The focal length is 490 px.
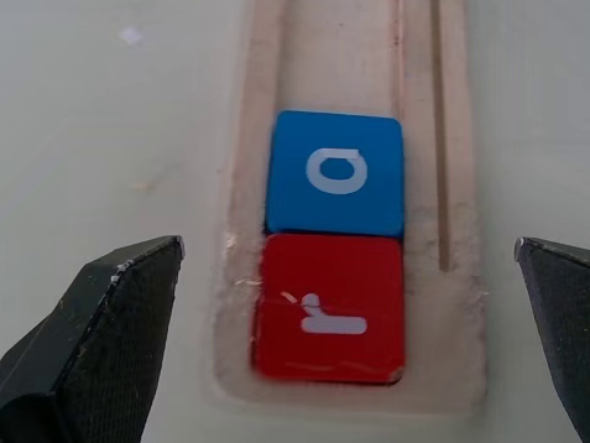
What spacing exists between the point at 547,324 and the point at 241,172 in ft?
0.246

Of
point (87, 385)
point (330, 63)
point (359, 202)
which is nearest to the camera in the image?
point (87, 385)

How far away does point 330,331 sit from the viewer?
103 mm

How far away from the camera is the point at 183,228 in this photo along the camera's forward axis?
0.118 meters

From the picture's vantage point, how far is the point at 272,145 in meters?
0.121

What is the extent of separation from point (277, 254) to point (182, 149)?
1.59 inches

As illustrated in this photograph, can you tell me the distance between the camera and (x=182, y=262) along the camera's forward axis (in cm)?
11.5

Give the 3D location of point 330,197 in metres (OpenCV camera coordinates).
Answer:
(0.008, -0.006, 0.114)

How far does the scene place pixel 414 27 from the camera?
0.139 meters

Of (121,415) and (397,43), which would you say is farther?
(397,43)

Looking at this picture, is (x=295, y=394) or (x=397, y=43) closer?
(x=295, y=394)

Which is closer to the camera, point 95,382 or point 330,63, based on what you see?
point 95,382

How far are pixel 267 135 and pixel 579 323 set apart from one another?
8.1 centimetres

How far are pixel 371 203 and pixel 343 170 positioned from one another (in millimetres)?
11

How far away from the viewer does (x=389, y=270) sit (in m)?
0.108

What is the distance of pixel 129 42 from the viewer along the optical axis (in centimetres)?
13.9

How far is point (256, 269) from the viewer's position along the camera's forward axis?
4.34 inches

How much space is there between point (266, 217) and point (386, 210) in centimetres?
2.8

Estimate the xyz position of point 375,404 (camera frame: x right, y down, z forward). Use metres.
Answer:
(0.017, 0.038, 0.101)

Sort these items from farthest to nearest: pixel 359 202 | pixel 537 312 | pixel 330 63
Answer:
pixel 330 63 > pixel 359 202 > pixel 537 312

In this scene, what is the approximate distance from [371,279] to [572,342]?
41 mm

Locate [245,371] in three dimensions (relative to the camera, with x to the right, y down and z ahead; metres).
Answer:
(-0.010, 0.031, 0.102)

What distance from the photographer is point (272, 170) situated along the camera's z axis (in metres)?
0.117
